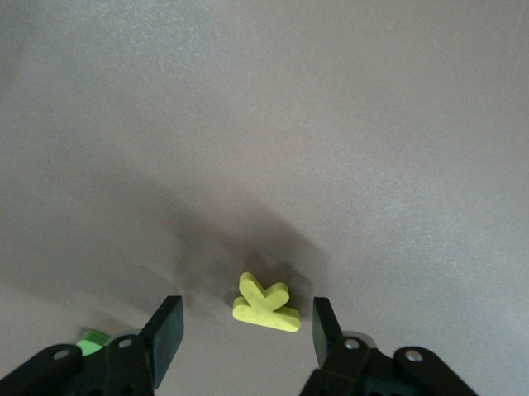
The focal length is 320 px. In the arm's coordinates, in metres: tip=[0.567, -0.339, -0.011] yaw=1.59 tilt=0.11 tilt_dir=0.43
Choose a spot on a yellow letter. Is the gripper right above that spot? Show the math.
Yellow letter: at (264, 303)
Where the gripper would land: (247, 322)
Offset right in the picture ≈ 0.009 m
Offset up in the picture ≈ 0.017 m
Picture right, in the arm's axes = (cos(yaw), sin(yaw)) = (cos(1.59), sin(1.59)) = (-0.019, 1.000)
Picture up, in the arm's axes = (-sin(yaw), cos(yaw)) = (-1.000, -0.019)
Move = offset right × picture right + offset up × picture up = 0.009 × (-0.019, 1.000) + 0.017 × (-1.000, -0.019) = (-0.017, 0.009) m
Goal = tip + move = (0.567, -0.339) + (-0.017, 0.009) = (0.550, -0.330) m
Length of the move = √((-0.017)² + 0.009²) = 0.019 m
Lined up (within 0.02 m)? 0.019 < 0.02, so yes
